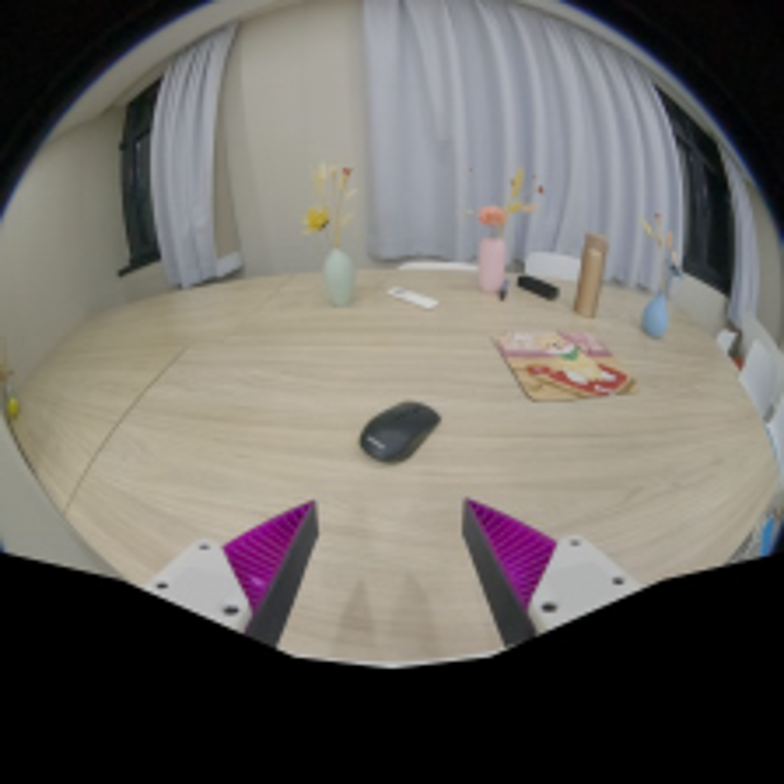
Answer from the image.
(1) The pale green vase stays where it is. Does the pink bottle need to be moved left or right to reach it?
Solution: left
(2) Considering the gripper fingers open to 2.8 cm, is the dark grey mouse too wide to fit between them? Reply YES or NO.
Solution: YES
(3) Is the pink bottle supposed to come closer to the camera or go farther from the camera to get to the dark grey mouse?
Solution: closer
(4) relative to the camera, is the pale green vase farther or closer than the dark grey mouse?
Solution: farther
